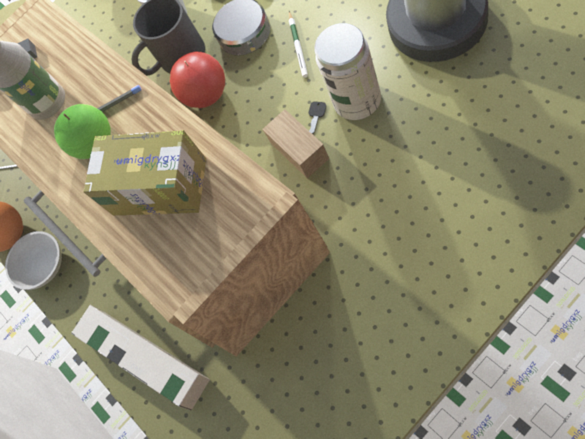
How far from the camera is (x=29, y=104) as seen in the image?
0.841 meters

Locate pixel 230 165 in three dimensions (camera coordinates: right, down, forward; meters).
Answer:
(-0.070, -0.061, 0.772)

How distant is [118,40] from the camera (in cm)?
112.3

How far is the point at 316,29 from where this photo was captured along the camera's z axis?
3.365ft

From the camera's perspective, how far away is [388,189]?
2.936ft

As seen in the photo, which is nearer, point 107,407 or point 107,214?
point 107,214

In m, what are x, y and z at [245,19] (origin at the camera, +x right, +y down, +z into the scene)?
(-0.071, -0.299, 1.023)

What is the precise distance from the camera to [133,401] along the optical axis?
874 mm

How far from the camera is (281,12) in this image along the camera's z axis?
1.055 metres

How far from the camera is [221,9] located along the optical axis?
104.3 centimetres

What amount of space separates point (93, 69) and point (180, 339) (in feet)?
1.204

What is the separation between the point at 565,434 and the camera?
149.5 cm

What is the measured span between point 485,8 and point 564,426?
0.999 metres

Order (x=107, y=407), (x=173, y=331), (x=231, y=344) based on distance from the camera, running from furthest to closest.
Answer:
(x=107, y=407)
(x=173, y=331)
(x=231, y=344)

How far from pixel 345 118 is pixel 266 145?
118mm

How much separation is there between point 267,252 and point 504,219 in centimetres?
30.2

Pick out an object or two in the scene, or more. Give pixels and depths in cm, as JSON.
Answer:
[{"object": "can", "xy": [241, 27], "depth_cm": 101.9}, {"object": "block", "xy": [296, 143], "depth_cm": 91.0}]

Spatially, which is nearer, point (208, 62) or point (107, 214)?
point (107, 214)
